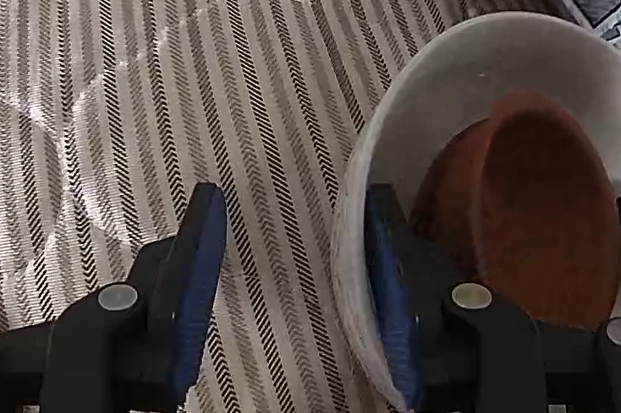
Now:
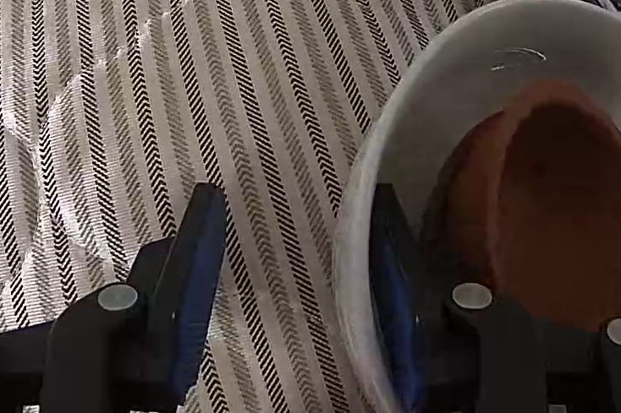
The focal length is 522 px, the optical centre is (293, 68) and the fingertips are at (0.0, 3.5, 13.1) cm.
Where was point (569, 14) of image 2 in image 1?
[548, 30]
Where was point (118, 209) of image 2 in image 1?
[136, 196]
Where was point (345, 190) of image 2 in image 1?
[342, 188]
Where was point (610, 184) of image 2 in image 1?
[582, 190]
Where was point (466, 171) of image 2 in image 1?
[450, 175]
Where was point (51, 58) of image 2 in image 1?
[76, 59]
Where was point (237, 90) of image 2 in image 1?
[246, 93]
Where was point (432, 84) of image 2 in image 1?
[420, 92]
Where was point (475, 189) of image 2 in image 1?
[459, 192]
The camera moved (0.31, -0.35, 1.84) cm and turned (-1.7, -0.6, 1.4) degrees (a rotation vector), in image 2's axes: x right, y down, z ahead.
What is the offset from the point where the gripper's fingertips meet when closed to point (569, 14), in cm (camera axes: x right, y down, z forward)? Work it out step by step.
Same point in image 1: (548, 30)
Lens distortion: too large to triangulate
Estimated depth ≈ 11.8 cm
Right of the camera ≈ 7.0 cm
Down from the camera ≈ -1.4 cm
From the fingertips = (right, down, depth) − fingertips = (7.0, -1.4, 11.8) − (0.0, 3.5, 13.1) = (7.0, -4.9, -1.3) cm
Between the fingers? no
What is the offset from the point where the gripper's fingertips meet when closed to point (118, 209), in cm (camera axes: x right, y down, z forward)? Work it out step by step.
Same point in image 1: (136, 196)
Lens distortion: too large to triangulate
Estimated depth ≈ 13.8 cm
Right of the camera ≈ -5.0 cm
Down from the camera ≈ 4.0 cm
From the fingertips = (right, down, depth) − fingertips = (-5.0, 4.0, 13.8) − (0.0, 3.5, 13.1) = (-5.0, 0.5, 0.7) cm
Between the fingers? maybe
